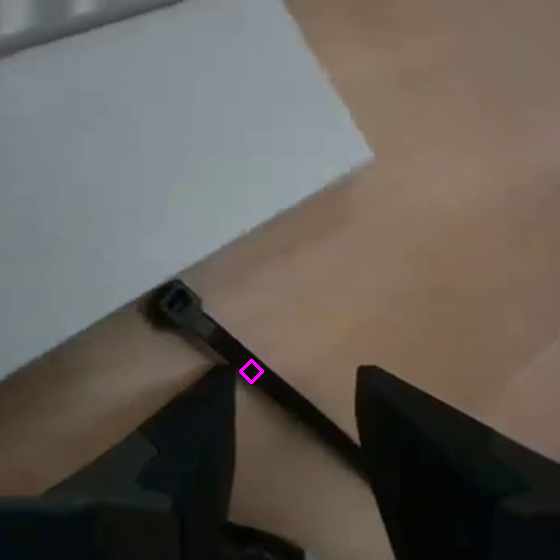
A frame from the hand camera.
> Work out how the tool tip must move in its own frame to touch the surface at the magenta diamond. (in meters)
I'd say 0.010 m to the left, 0.004 m up and 0.001 m back.
